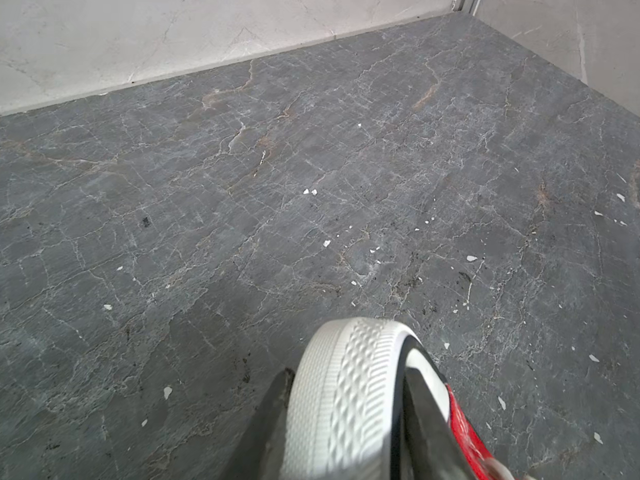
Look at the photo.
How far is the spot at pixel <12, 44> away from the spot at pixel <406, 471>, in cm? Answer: 43.9 centimetres.
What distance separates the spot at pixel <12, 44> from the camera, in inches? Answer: 12.7 inches.
